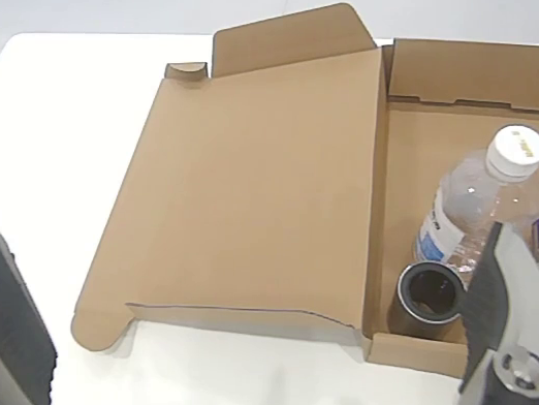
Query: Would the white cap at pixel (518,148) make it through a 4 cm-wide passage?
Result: yes
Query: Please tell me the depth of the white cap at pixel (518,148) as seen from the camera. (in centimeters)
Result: Close to 29.2 cm.
